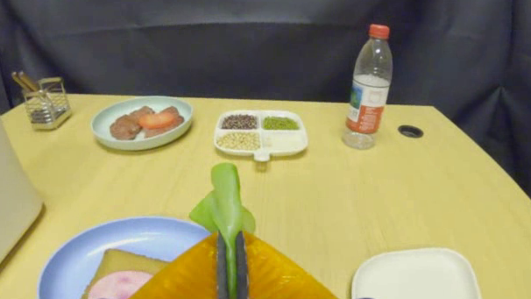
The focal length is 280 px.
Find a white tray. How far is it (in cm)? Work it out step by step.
Location: (281, 140)
Edge pixels: (214, 135), (307, 135)
Size in the image = 307 - 214 = 93 px
Physical size: about 16.2 cm
Distance = focal length * physical size / size in the image = 280 * 16.2 / 93 = 48.8 cm
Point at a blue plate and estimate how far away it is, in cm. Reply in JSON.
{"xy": [157, 237], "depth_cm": 25.7}
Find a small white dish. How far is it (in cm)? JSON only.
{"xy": [421, 283], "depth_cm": 17.6}
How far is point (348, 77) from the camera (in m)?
0.768
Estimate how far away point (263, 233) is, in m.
0.284
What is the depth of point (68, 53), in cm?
78.5
